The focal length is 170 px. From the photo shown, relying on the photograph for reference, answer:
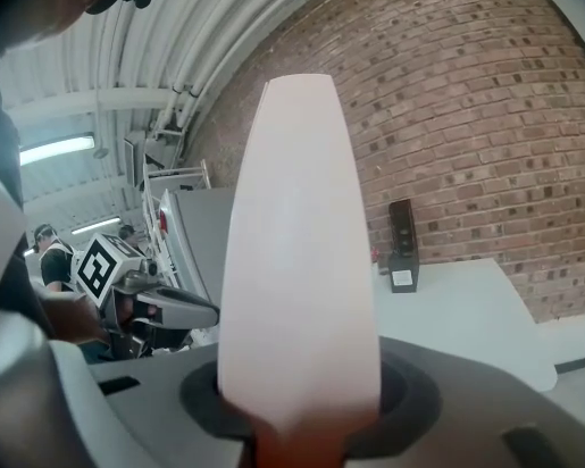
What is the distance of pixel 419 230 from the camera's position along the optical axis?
635mm

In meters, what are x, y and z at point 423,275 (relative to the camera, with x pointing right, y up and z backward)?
(0.525, -0.161, -0.563)

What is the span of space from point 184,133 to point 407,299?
2.533 metres

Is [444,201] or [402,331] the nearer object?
[402,331]

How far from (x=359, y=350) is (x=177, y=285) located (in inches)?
63.96

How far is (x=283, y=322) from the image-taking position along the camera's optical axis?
0.201ft

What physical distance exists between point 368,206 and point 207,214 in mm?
1003

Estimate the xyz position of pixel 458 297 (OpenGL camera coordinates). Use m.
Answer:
(0.497, -0.182, -0.358)

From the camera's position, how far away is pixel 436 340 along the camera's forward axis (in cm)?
27.7

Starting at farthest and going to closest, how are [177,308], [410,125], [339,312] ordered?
1. [410,125]
2. [177,308]
3. [339,312]

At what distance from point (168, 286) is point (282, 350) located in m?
0.250

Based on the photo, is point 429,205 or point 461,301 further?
point 429,205

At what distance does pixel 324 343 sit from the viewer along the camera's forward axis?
5.8cm

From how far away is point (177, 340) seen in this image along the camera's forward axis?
0.619 ft

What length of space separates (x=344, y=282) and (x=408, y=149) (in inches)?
31.60

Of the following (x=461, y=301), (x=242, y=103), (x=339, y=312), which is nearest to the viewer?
(x=339, y=312)

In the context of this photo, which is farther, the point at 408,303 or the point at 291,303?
the point at 408,303

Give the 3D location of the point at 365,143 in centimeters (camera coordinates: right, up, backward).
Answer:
(33.0, 43.0, -71.8)

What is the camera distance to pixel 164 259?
134.3 centimetres

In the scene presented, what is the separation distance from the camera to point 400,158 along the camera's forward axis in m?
0.630

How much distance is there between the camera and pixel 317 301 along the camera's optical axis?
63 mm

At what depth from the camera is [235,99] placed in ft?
4.141

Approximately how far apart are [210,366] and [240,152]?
60.46 inches
